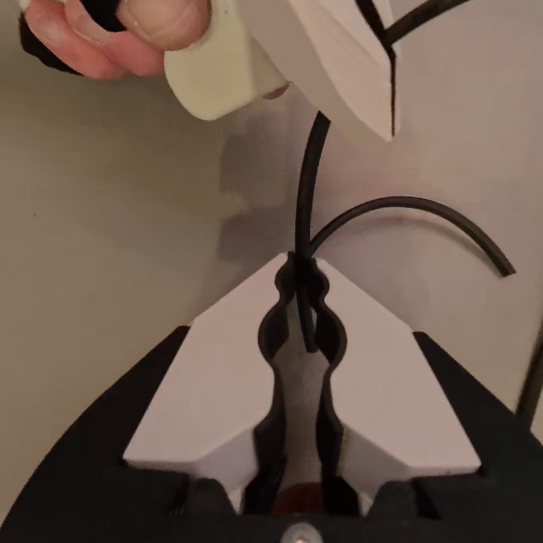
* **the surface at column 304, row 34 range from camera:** 88 millimetres.
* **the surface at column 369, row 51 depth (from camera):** 95 millimetres.
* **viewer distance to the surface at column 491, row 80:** 181 millimetres.
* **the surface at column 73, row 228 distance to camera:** 178 millimetres.
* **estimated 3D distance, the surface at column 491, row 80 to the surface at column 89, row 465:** 225 millimetres.
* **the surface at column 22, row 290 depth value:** 173 millimetres.
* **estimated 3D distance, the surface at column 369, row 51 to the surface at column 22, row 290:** 169 millimetres.
